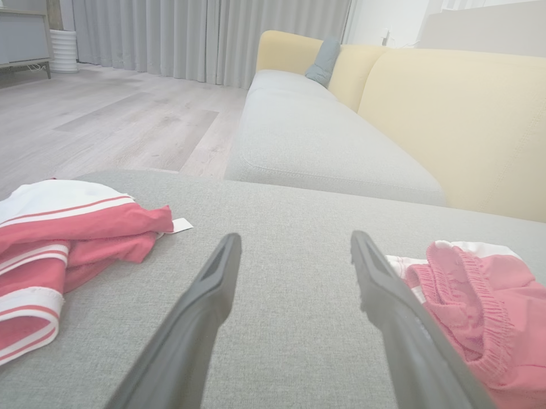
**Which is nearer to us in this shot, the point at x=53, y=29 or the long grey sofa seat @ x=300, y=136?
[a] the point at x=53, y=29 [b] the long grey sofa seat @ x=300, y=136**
[b] the long grey sofa seat @ x=300, y=136

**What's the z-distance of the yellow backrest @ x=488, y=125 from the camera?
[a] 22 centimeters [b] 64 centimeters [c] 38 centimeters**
[b] 64 centimeters

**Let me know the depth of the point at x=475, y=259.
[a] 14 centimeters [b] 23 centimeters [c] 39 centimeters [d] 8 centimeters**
[b] 23 centimeters

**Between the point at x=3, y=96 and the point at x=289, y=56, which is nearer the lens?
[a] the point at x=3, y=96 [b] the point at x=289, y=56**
[a] the point at x=3, y=96

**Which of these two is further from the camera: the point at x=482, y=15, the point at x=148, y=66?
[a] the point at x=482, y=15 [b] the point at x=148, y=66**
[b] the point at x=148, y=66

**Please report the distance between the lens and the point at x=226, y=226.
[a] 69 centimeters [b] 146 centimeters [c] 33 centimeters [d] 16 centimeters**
[c] 33 centimeters

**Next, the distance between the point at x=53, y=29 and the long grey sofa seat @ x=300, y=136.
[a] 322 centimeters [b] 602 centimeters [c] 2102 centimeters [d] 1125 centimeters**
[a] 322 centimeters

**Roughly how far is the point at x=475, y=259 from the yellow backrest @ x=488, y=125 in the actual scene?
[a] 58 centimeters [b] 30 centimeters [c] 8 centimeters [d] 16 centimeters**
[a] 58 centimeters

